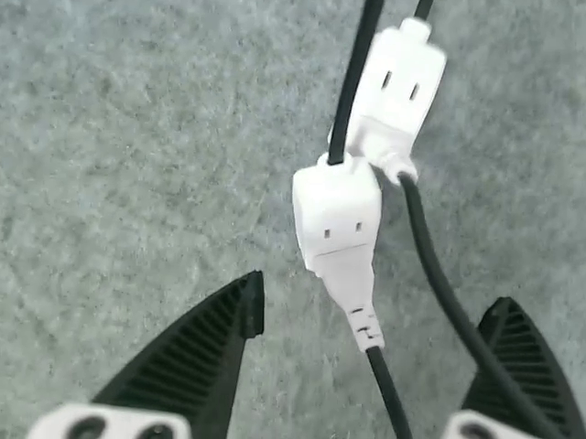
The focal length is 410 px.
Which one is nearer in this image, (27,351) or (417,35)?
(417,35)

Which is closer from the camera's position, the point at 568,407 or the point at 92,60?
the point at 568,407

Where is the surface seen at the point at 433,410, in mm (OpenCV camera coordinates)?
(67, 97, 212)

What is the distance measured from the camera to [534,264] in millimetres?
205

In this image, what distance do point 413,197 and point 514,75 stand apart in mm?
99

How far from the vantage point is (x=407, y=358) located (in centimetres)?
20.5

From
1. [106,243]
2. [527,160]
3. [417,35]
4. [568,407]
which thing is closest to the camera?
[568,407]

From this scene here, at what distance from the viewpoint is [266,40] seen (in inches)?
6.69

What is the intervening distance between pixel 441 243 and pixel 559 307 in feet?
0.245

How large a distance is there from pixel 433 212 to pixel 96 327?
0.523 ft

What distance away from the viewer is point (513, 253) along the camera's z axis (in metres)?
0.203

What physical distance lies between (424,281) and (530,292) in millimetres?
57

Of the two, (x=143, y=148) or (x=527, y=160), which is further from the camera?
(x=527, y=160)

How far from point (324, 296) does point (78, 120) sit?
128 mm

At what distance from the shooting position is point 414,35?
0.152 m

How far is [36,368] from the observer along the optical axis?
180mm

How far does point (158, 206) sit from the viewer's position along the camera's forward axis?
17.5 centimetres

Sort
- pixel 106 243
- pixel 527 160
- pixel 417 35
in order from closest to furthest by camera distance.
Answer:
1. pixel 417 35
2. pixel 106 243
3. pixel 527 160

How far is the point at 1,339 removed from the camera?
17.5 cm

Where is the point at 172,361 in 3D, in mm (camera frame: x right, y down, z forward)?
(-28, 30, 88)

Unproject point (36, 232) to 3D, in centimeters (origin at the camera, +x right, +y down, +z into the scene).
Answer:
(-10.9, 0.5, 17.0)

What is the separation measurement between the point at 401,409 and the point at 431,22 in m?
0.182

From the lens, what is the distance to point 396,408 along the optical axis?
20.4 centimetres
